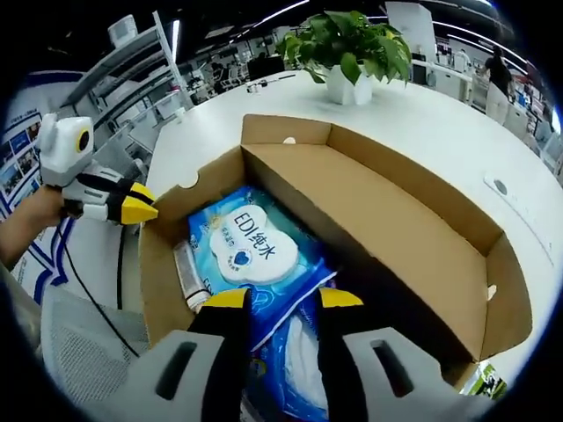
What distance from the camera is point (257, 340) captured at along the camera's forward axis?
0.11 m

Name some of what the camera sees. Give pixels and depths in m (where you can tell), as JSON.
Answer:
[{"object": "open brown shoe box", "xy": [164, 291], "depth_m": 0.136}, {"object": "potted plant", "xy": [351, 47]}, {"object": "white tube", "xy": [189, 280], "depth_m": 0.172}]

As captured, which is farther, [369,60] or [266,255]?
[369,60]

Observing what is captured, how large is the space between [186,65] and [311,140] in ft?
20.31

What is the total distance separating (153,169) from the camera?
1.696 ft

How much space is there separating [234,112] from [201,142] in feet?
0.75

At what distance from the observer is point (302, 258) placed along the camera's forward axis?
15.0 cm

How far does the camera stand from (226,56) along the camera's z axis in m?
4.08

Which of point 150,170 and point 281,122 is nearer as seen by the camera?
point 281,122

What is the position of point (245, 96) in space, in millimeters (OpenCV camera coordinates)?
(-194, -594, 844)

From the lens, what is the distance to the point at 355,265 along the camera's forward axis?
10.8 centimetres

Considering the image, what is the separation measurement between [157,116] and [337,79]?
6.811 feet

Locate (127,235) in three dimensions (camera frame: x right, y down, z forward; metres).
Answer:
(-1.781, 0.315, 1.573)

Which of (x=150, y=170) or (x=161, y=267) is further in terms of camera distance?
(x=150, y=170)

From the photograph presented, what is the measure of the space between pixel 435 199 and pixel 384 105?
0.40 m

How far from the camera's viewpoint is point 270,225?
18.6 cm

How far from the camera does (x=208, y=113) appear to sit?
804mm

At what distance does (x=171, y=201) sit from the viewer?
0.20 m
